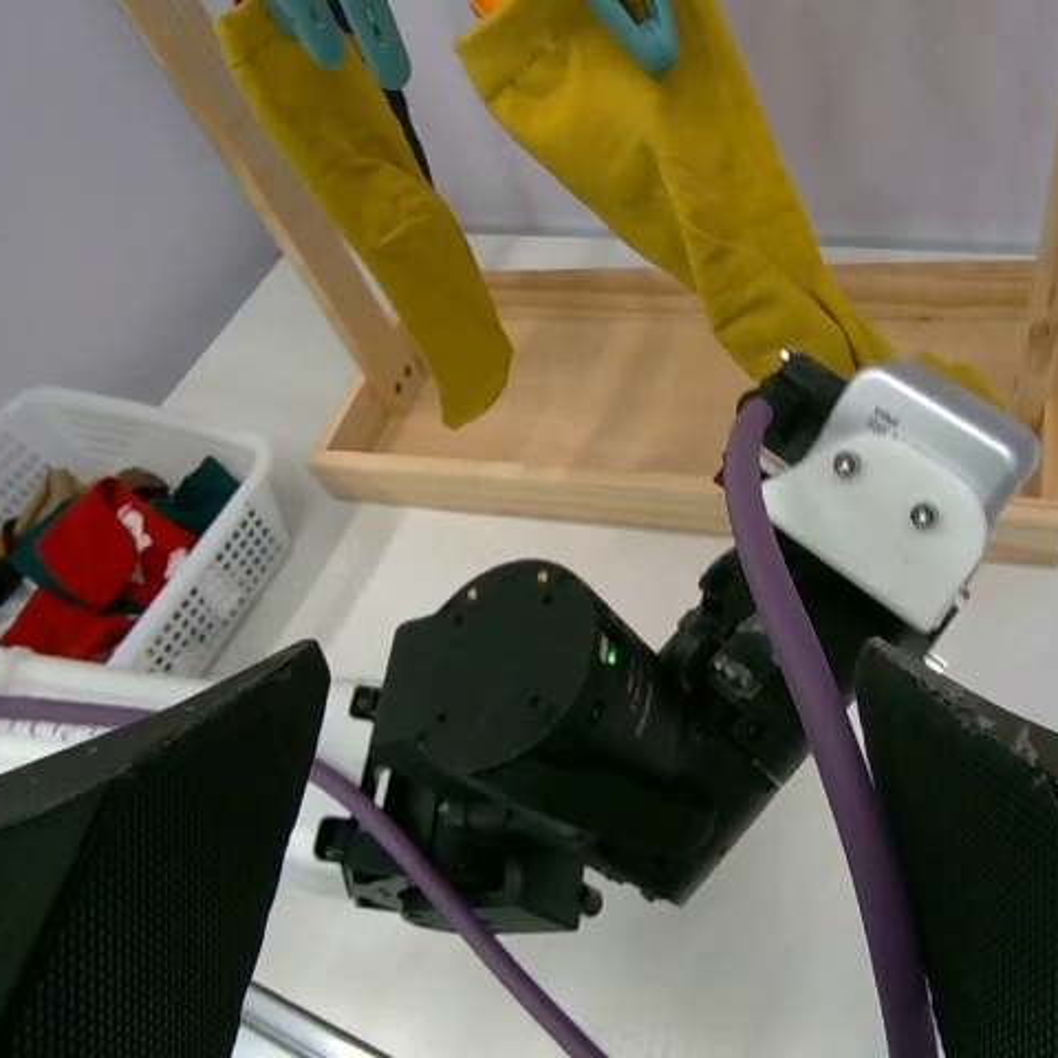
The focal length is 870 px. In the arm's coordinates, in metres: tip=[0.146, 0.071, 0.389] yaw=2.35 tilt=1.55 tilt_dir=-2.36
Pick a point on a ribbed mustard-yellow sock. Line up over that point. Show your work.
Ribbed mustard-yellow sock: pixel (331, 122)
Spot straight below the gripper: (791, 1027)
Offset right in the image ~ -0.138 m
Offset up in the image ~ 0.329 m
Image right, in the arm's axes = (cos(yaw), sin(yaw)) = (cos(2.35), sin(2.35)) = (-0.703, 0.711)
Image up, in the arm's axes = (-sin(yaw), cos(yaw)) = (-0.711, -0.703)
Move = offset right * image right + offset up * image up = -0.138 * (-0.703, 0.711) + 0.329 * (-0.711, -0.703) = (-0.137, -0.329) m
Goal = tip + move = (0.146, 0.071) + (-0.137, -0.329) = (0.009, -0.258) m
Length of the move = sqrt((-0.137)**2 + (-0.329)**2) = 0.356 m
Already lined up (within 0.02 m)? 0.356 >= 0.02, so no
